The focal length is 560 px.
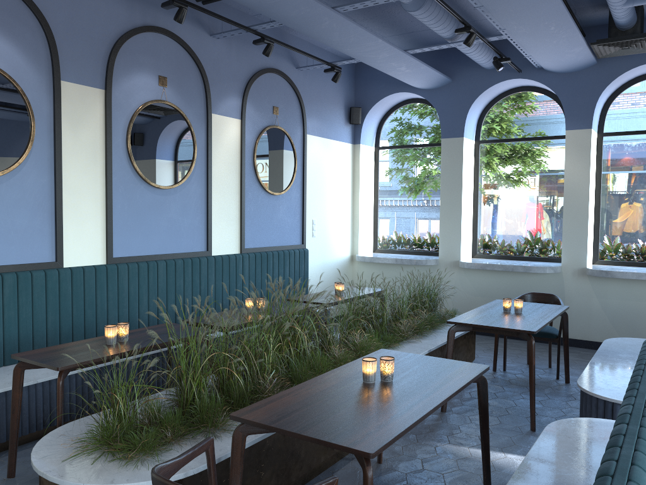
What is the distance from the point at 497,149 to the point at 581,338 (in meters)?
2.76

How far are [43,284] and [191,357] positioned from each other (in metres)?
2.09

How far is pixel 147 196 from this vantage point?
210 inches

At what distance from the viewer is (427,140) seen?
332 inches

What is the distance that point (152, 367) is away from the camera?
4.76 metres

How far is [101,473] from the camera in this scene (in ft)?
8.04

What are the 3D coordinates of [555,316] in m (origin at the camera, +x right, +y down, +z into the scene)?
(2.02, 0.64, 4.86)

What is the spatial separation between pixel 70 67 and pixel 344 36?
8.42ft

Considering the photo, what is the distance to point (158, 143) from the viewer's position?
5.40 m

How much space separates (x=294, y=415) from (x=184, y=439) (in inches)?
29.9

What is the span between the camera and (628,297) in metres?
6.62

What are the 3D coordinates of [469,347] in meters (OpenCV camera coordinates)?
(1.52, 1.09, 5.80)

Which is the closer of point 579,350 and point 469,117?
point 579,350

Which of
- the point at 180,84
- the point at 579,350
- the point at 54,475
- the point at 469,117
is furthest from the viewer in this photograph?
the point at 469,117

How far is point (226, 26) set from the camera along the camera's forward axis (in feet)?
20.2

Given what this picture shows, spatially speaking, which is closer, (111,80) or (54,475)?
(54,475)

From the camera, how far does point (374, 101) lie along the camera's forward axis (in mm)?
8346

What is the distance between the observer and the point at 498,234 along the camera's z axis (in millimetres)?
7918

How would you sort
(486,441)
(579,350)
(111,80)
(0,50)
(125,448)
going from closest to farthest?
(125,448) → (486,441) → (0,50) → (111,80) → (579,350)

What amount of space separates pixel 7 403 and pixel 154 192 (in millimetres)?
2333

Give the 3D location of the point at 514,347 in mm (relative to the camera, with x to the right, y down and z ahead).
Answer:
(2368, 1291, 6919)

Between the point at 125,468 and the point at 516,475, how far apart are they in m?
1.76
